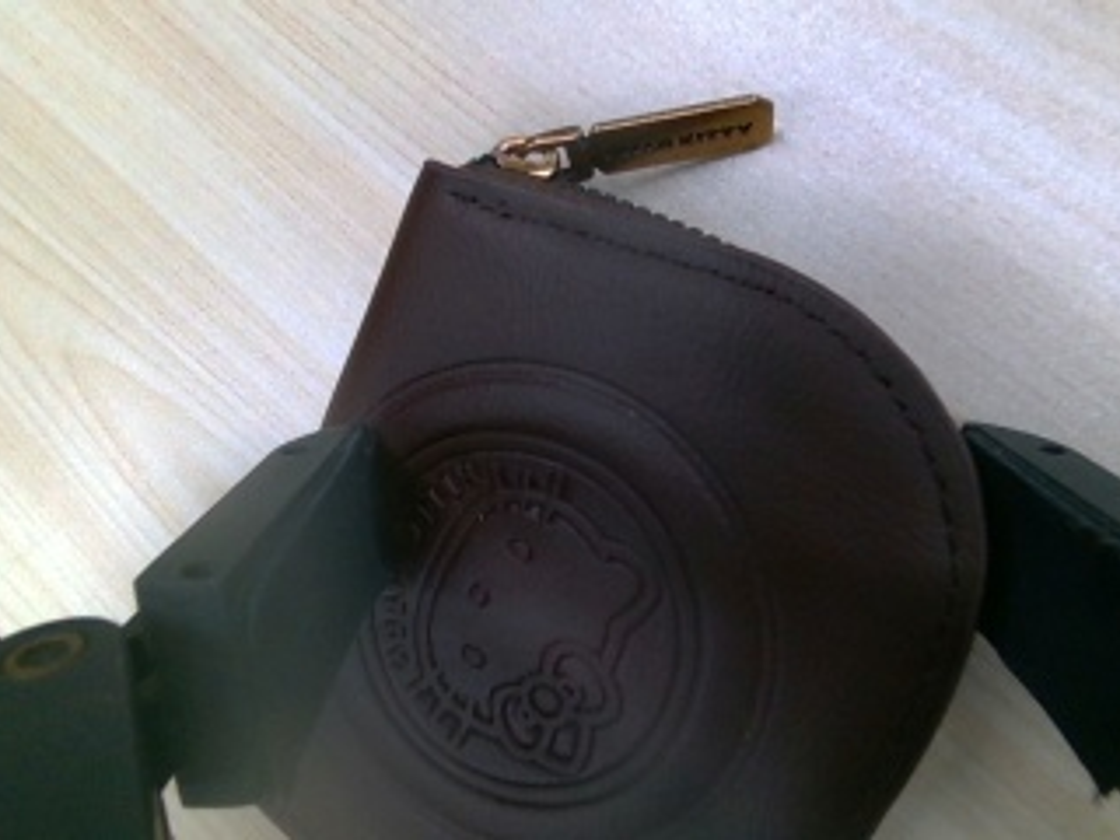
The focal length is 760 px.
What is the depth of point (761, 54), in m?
0.100
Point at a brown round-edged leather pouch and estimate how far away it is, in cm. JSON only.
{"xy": [659, 649], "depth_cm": 9.0}
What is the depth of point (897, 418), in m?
0.078
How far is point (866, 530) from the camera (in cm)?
8.0
